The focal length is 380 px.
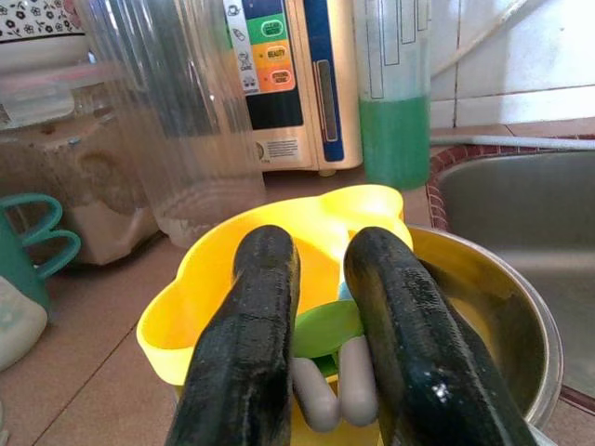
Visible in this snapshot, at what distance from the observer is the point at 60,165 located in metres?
0.242

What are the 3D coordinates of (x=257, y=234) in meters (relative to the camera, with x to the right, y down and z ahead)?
(-0.011, 0.003, 0.096)

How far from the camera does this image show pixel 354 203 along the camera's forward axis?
204 mm

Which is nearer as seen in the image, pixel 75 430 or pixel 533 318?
pixel 533 318

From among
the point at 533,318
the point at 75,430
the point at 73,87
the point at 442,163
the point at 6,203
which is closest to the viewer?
the point at 533,318

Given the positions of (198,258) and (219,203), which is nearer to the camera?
(198,258)

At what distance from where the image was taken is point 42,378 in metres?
0.202

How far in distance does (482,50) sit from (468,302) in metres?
0.367

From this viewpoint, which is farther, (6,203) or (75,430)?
(6,203)

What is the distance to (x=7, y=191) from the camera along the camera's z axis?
0.823 ft

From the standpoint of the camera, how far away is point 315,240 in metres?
0.207

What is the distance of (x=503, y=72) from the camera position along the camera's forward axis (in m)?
0.438

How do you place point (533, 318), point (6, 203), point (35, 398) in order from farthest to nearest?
point (6, 203)
point (35, 398)
point (533, 318)

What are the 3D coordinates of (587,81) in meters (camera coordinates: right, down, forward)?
(0.331, -0.162, 0.425)

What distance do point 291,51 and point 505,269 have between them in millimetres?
235

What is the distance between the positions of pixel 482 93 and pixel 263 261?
0.470 metres

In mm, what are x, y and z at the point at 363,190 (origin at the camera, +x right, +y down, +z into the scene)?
(35, -17, 204)

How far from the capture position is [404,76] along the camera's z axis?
0.954 ft

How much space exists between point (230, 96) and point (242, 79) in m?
0.063

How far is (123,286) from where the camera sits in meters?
0.269

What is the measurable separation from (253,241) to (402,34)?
250mm

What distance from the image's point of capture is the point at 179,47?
0.784ft

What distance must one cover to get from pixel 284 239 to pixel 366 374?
0.038m
